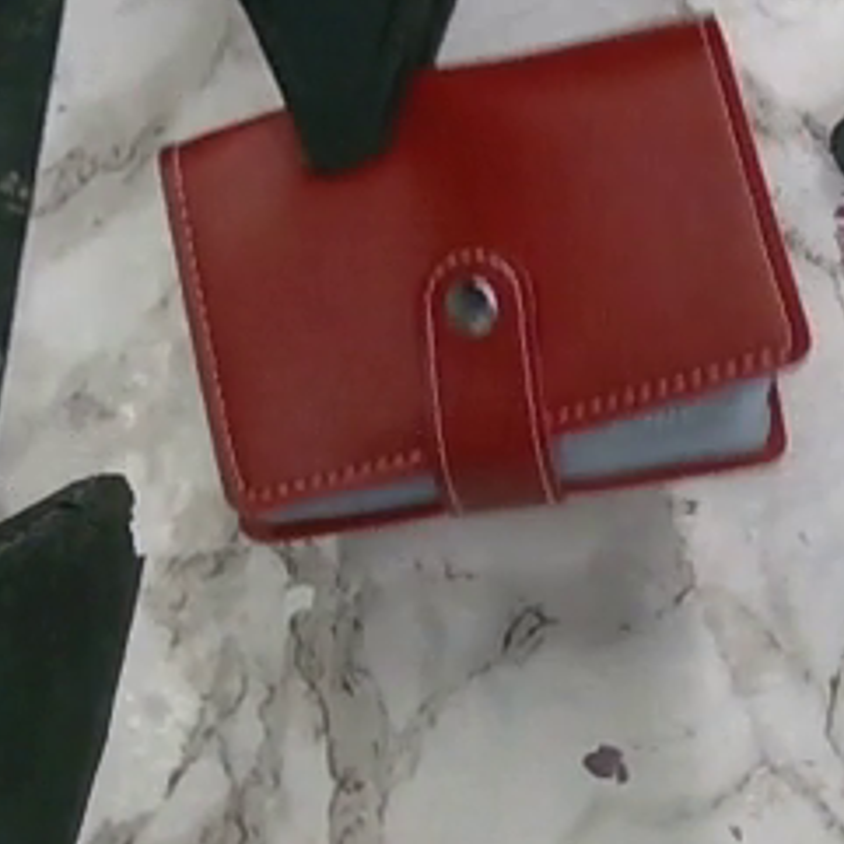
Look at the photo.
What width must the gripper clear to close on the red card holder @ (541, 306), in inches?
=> 4.0in.
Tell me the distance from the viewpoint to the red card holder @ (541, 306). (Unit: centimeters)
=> 22.9cm.
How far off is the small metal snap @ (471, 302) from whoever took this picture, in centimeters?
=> 23.1cm.
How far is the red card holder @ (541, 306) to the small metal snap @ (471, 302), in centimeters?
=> 1.2cm.
